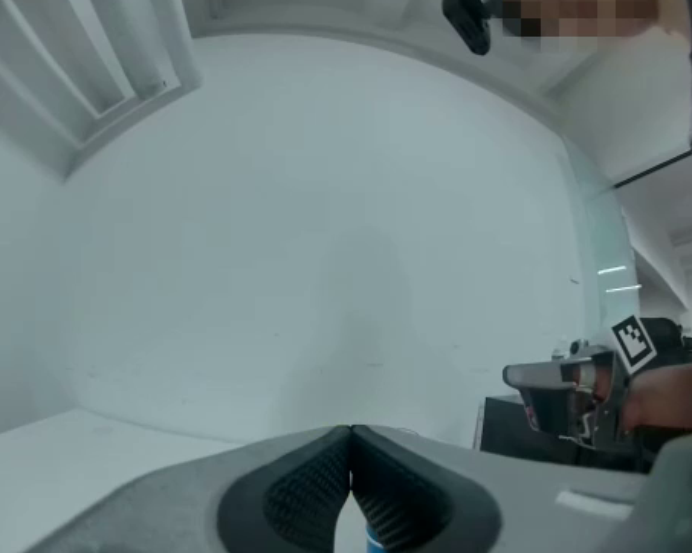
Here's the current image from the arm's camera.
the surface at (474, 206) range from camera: 834 mm
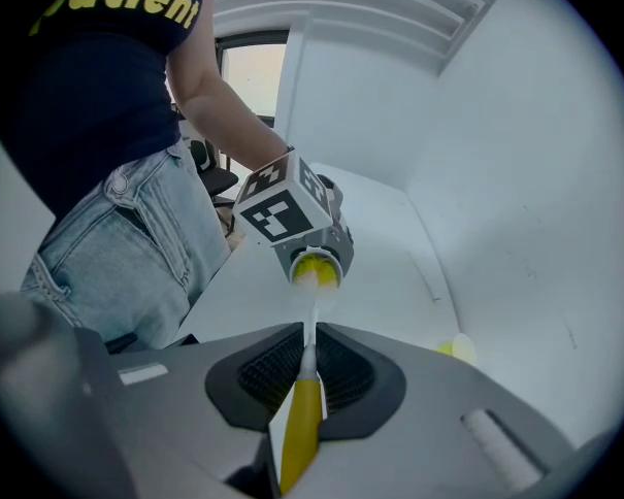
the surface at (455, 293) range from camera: 361 mm
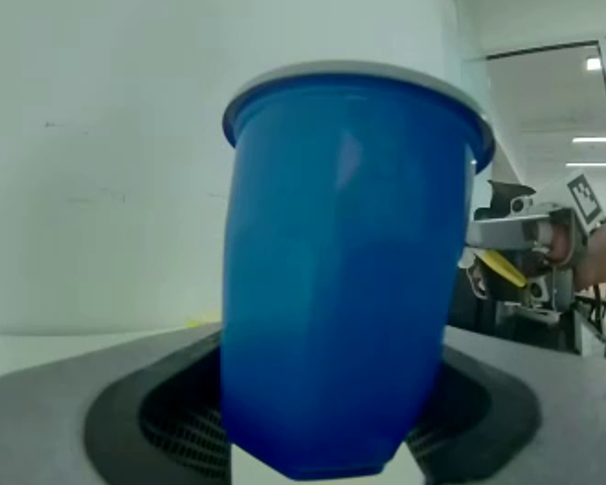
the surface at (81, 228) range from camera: 366 mm
